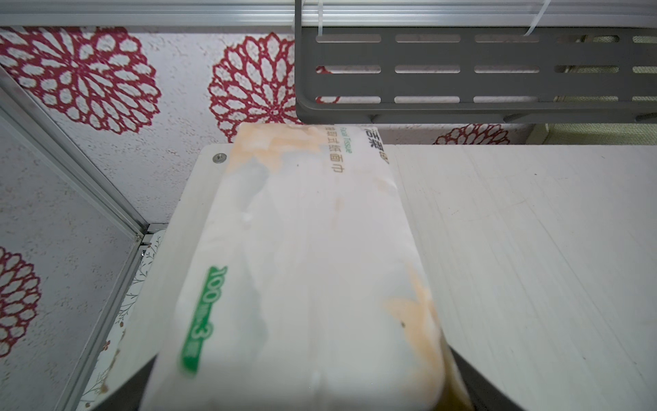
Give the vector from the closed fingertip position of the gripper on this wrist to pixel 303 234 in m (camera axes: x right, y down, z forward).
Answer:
(-0.004, -0.040, -0.012)

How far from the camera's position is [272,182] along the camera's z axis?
0.329ft

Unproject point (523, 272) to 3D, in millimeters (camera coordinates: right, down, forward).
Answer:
(128, 39, 139)

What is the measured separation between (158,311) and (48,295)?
1.524ft

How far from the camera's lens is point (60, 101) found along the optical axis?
1.156 ft

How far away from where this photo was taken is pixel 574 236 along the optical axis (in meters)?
0.15

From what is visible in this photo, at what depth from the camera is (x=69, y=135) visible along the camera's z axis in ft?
1.30

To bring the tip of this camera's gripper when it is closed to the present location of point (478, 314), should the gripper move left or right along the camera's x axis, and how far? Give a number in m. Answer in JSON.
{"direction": "right", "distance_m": 0.091}

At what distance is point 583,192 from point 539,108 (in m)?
0.10

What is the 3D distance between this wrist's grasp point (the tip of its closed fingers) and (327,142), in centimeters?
8.5

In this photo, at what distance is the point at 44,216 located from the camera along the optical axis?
15.44 inches

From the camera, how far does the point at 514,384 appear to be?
10.8cm

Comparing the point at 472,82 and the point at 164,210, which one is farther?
the point at 164,210

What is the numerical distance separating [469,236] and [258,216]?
0.14 meters

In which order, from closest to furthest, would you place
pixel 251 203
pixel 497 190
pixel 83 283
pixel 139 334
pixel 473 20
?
pixel 251 203 → pixel 139 334 → pixel 497 190 → pixel 473 20 → pixel 83 283

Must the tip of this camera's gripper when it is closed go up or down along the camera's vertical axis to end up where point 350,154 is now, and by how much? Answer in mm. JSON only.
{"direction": "up", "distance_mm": 74}

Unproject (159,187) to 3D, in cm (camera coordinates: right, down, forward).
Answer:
(-32.9, -3.2, 49.6)

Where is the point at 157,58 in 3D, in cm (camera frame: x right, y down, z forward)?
(-21.0, -18.7, 31.4)

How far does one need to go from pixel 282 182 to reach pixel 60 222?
54.8cm

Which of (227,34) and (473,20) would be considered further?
(227,34)

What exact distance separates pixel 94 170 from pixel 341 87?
499mm

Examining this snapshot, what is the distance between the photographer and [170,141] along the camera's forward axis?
0.41 m

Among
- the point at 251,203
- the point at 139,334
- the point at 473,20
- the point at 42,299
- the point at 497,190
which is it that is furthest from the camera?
the point at 42,299

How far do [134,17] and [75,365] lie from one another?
57.3 cm

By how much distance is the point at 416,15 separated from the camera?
24.5 centimetres

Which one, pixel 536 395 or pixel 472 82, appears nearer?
pixel 536 395

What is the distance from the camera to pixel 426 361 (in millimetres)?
58
